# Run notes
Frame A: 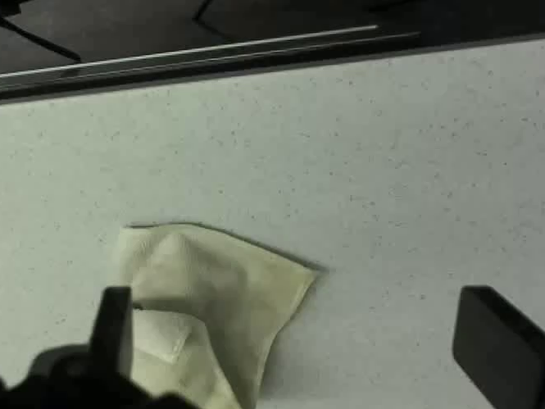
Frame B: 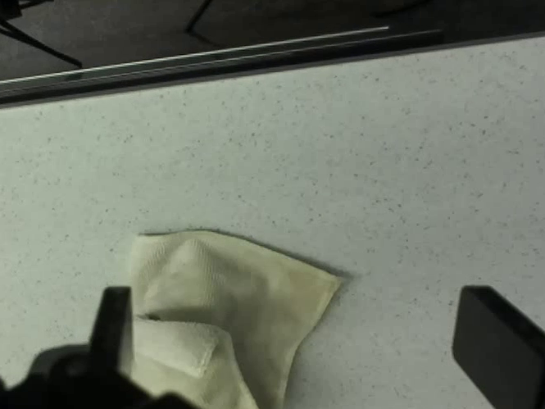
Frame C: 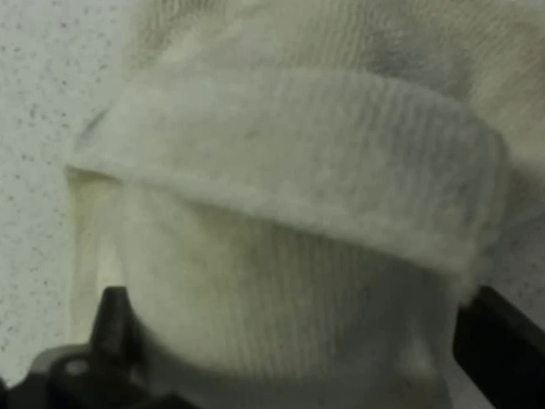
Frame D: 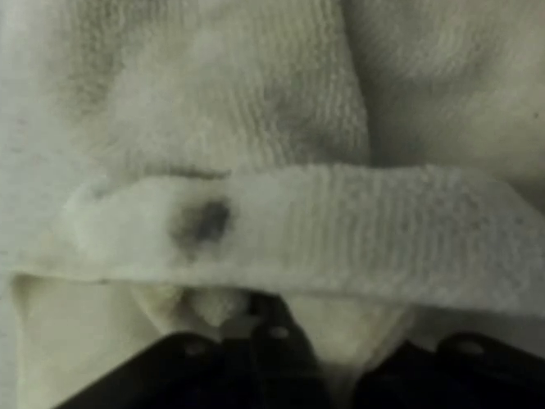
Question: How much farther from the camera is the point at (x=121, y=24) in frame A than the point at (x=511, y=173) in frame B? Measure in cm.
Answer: 75.4 cm.

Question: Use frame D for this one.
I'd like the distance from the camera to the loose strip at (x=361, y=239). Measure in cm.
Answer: 13.4 cm.

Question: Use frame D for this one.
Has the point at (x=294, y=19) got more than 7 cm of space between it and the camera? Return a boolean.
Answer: True

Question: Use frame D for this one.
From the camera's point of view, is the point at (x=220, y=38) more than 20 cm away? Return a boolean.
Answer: False

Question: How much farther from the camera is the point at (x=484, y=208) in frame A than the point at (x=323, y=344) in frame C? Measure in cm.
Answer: 29.2 cm.

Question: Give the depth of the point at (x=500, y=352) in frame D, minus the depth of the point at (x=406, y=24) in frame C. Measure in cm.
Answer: -3.8 cm.

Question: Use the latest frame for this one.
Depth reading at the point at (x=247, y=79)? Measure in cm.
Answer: 14.3 cm.

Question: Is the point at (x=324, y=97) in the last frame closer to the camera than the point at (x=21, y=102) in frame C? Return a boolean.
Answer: True

